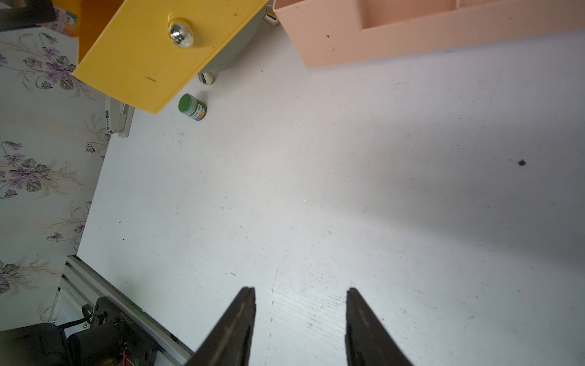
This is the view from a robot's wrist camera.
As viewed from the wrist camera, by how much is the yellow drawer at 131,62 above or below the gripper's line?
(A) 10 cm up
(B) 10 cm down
A
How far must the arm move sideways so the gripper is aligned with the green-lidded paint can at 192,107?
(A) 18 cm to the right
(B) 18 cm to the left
B
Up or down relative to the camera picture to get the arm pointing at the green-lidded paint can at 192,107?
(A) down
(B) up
B
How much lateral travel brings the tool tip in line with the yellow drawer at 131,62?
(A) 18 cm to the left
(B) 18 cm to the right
A
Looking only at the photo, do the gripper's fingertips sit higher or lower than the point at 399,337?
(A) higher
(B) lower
A
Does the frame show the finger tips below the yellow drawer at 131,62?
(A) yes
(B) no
A
